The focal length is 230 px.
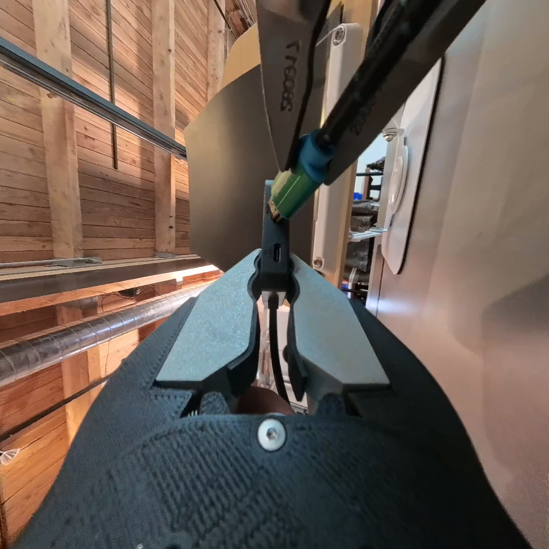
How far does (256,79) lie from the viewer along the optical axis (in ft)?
0.946

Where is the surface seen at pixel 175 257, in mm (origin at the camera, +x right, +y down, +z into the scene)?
(-1446, -248, 3351)

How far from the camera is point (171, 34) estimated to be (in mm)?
2894

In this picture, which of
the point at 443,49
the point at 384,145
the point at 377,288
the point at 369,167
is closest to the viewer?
the point at 443,49

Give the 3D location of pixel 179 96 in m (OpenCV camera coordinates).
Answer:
(-1.447, -2.709, 3.506)

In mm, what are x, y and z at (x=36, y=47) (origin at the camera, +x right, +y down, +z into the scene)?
(-1981, -1886, 1917)

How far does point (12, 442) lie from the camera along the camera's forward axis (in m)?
2.033

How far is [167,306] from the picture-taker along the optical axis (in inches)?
102.22

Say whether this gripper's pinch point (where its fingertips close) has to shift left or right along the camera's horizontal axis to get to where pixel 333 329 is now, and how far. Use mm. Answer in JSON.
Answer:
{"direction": "right", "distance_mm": 21}

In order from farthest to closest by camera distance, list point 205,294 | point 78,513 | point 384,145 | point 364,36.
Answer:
point 384,145
point 364,36
point 205,294
point 78,513

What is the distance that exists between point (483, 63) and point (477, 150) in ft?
0.186

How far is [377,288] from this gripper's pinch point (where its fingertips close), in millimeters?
355

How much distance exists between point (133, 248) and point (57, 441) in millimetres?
2206

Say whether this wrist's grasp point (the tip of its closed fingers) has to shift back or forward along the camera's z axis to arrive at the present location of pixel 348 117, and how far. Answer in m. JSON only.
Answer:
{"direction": "back", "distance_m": 0.083}

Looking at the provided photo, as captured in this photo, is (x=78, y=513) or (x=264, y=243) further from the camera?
(x=264, y=243)

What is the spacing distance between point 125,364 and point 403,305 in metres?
0.261

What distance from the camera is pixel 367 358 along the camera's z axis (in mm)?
71

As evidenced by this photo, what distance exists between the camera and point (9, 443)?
6.632 ft

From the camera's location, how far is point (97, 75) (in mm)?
2393

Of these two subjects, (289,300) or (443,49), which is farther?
(289,300)

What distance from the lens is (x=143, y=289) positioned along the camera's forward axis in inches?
119.52

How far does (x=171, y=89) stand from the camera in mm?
2974

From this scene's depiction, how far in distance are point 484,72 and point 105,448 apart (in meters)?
0.243

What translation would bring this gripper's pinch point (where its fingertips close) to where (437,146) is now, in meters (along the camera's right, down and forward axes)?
(0.142, -0.097, 0.048)

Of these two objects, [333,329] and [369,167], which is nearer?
[333,329]

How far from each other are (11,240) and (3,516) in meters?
2.411

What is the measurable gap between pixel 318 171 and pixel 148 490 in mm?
94
